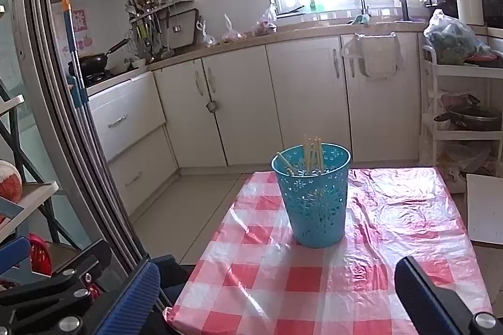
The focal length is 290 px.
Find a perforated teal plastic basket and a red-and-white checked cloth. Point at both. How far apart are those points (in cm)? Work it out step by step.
Perforated teal plastic basket: at (315, 200), depth ≈ 46.1 cm
Red-and-white checked cloth: at (268, 300), depth ≈ 42.9 cm
Difference across the image ≈ 17.4 cm
Depth difference = 46.1 - 42.9 = 3.2 cm
Straight-line distance = sqrt(difference across the image^2 + depth difference^2) = sqrt(17.4^2 + 3.2^2) = 17.7 cm
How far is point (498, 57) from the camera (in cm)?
85.5
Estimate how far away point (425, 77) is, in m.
1.171
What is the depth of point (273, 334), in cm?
36.9
